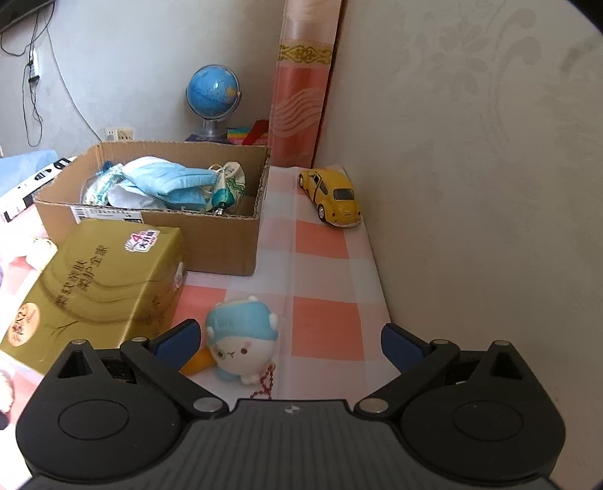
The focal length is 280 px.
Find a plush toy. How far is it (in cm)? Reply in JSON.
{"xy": [241, 341], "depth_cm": 15.4}
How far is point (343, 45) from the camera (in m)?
0.526
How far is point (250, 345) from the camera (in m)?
0.154
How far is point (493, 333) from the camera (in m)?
0.113
